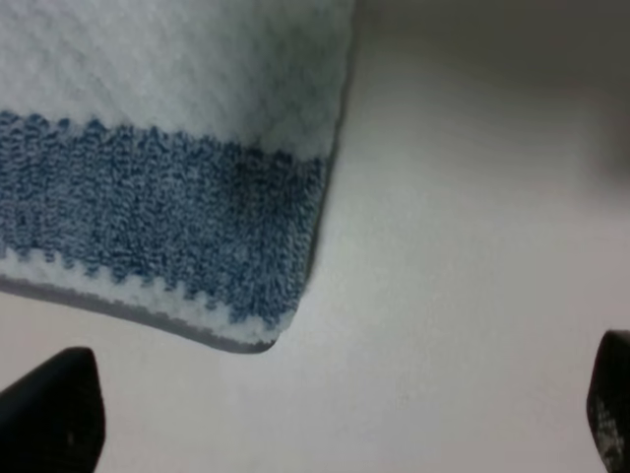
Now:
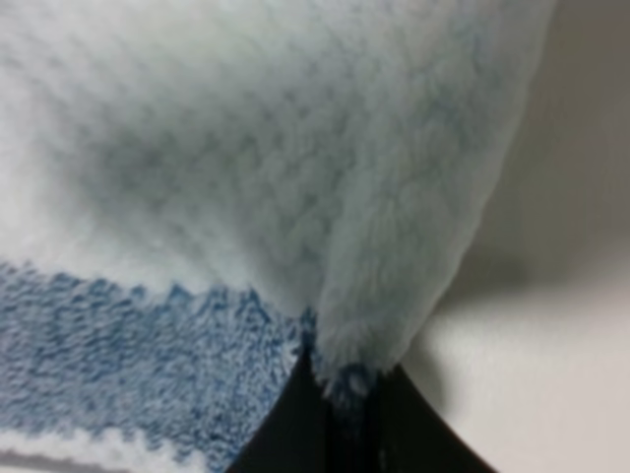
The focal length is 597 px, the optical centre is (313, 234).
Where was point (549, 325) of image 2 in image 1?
[424, 186]
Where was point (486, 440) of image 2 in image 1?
[375, 277]
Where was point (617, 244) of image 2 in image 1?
[472, 127]
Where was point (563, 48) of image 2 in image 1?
out of view
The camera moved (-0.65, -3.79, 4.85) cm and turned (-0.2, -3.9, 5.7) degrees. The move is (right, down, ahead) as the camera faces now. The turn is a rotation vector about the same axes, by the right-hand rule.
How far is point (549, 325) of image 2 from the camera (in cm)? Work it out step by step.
Match in image 1: (424, 186)
Lens distortion: small
Corrected for the turn = (424, 186) rotated by (0.2, 3.9, -5.7) degrees = (461, 170)
Shift in y = 170 - 325 = -155 px
Pixels from centre = 170 - 234 = -64 px
Depth = (focal length · move down - pixels from centre · move ahead) / shift = (597 · (-3.79) - (-64) · 4.85) / (-155) = (-2262.63 - (-310.4)) / (-155) = -1952.23 / (-155) = 12.6 cm
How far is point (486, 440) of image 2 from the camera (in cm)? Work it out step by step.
Match in image 1: (375, 277)
Lens distortion: small
Corrected for the turn = (375, 277) rotated by (0.2, 3.9, -5.7) degrees = (420, 267)
Shift in y = 267 - 440 = -173 px
Pixels from centre = 267 - 234 = 33 px
Depth = (focal length · move down - pixels from centre · move ahead) / shift = (597 · (-3.79) - 33 · 4.85) / (-173) = (-2262.63 - 160.05) / (-173) = -2422.68 / (-173) = 14.0 cm
